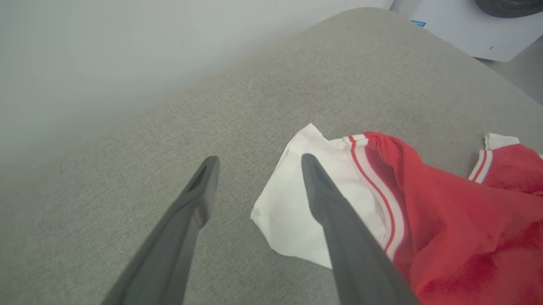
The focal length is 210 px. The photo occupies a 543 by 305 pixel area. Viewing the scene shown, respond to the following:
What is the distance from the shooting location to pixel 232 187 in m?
0.202

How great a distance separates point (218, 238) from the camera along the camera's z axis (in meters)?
0.178

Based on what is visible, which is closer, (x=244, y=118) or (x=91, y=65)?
(x=244, y=118)

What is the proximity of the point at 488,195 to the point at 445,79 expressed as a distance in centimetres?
20.7

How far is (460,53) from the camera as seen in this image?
36.5 cm

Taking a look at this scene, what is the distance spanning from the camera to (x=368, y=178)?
196mm

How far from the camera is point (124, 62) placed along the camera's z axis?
1.137ft

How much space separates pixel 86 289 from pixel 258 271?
135 millimetres

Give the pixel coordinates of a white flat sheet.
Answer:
(462, 35)

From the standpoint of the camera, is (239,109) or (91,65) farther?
(91,65)

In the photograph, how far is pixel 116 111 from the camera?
1.300 feet

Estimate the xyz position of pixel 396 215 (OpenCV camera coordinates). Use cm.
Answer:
(11.0, 6.0, 17.6)

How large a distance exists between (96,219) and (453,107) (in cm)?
44.4

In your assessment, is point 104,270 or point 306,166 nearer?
point 306,166

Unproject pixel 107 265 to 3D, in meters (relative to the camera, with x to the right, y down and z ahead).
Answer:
(-0.133, 0.098, 0.164)

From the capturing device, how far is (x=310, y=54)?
1.065 ft

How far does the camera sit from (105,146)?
0.743 feet

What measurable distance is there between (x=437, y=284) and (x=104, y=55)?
48.4 cm
